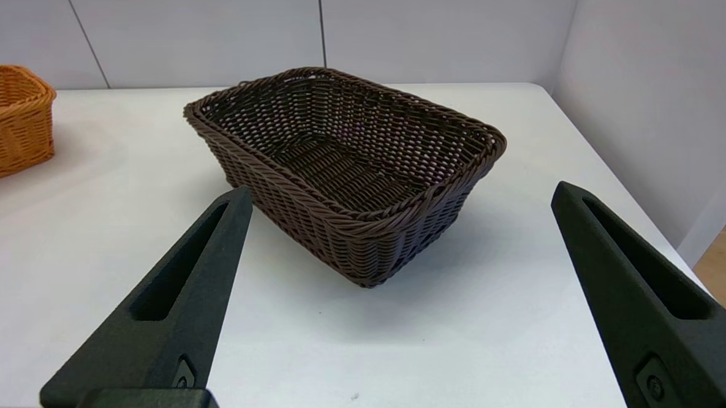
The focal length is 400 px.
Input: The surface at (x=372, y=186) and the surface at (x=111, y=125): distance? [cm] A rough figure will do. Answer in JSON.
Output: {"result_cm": 50}
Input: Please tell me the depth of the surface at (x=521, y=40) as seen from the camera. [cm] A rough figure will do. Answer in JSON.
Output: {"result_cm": 74}
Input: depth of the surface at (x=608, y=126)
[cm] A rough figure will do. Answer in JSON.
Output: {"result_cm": 62}
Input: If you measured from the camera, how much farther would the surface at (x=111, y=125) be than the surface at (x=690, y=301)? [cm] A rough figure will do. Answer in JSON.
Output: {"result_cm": 58}
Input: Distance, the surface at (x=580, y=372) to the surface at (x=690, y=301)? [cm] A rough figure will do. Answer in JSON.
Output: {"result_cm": 30}
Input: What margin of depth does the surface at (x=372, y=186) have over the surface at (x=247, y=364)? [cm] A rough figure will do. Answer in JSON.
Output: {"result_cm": 19}
